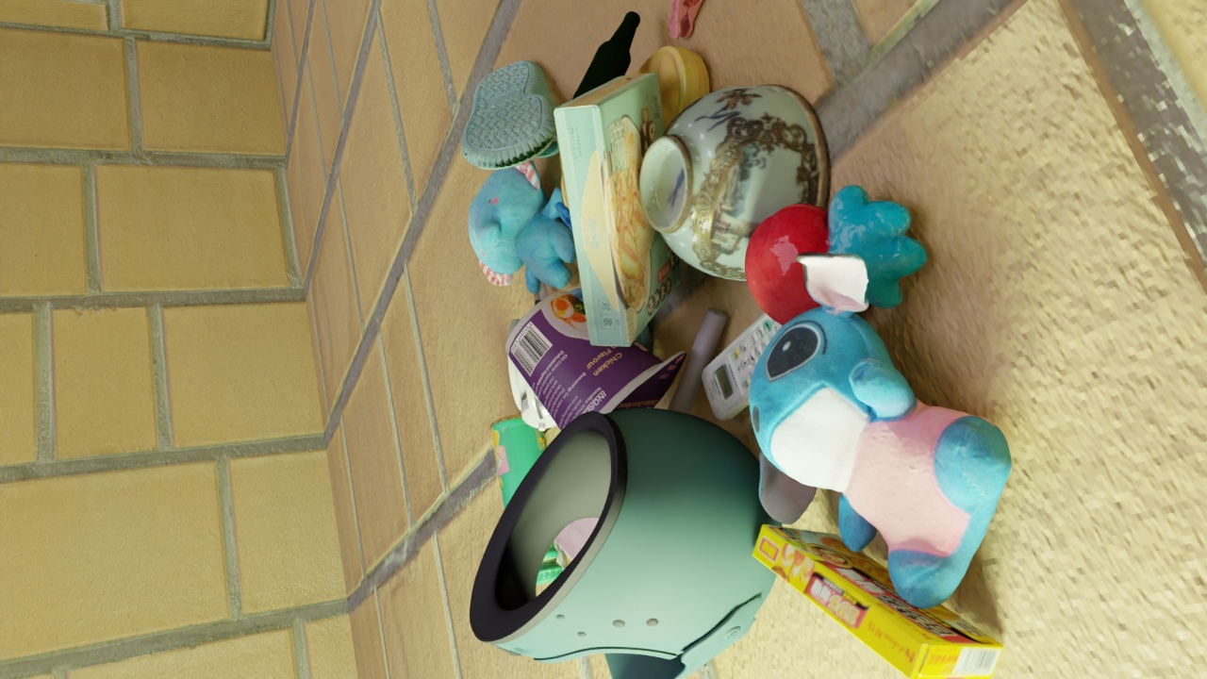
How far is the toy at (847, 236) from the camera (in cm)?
58.9
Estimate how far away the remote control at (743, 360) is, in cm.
69.7
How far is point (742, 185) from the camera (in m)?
0.63
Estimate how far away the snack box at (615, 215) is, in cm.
71.9
